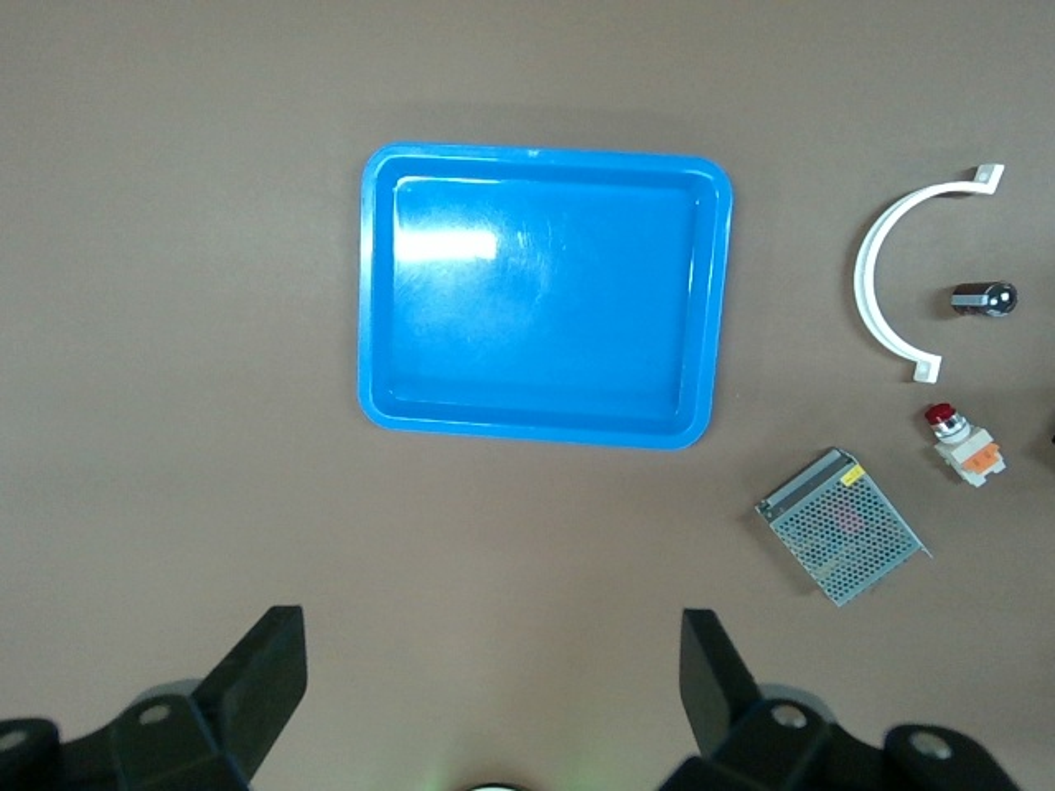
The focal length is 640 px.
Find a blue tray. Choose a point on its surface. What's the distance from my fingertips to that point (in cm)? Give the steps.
Where the fingertips would meet: at (492, 644), depth ~ 16.4 cm
Blue tray: at (539, 287), depth ~ 61.3 cm
Ahead = object depth - fingertip depth = 61.3 - 16.4 = 44.9 cm
Right of the fingertips ~ 1.7 cm
Down from the fingertips ~ -17.2 cm
Total distance = sqrt(ahead**2 + right**2 + down**2) = sqrt(44.9**2 + 1.7**2 + (-17.2)**2) = 48.1 cm
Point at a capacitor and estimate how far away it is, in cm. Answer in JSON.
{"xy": [994, 300], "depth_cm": 54.7}
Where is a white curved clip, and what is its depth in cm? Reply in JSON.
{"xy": [986, 177], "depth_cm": 55.7}
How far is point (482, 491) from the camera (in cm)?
64.9
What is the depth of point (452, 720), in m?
0.694
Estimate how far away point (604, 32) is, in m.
0.573
